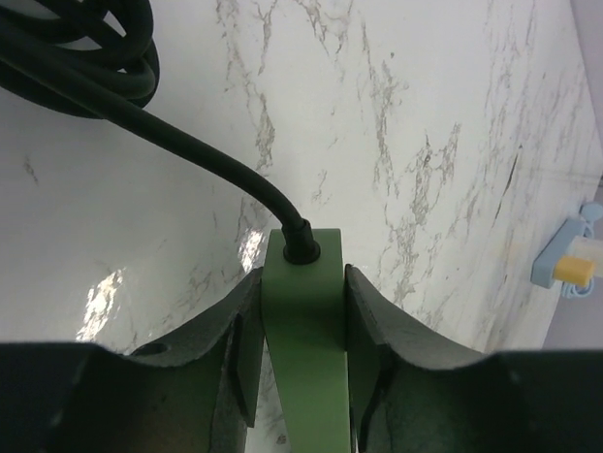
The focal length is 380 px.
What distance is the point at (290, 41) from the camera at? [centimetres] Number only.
18.3
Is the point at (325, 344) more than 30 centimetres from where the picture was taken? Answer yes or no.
no
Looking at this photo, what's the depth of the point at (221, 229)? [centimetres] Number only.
18.3
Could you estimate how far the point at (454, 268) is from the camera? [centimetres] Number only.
37.8
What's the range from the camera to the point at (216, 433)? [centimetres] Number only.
6.5
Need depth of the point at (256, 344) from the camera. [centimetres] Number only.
10.6
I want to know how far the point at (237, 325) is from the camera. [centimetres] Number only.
9.2
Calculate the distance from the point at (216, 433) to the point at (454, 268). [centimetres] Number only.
35.5
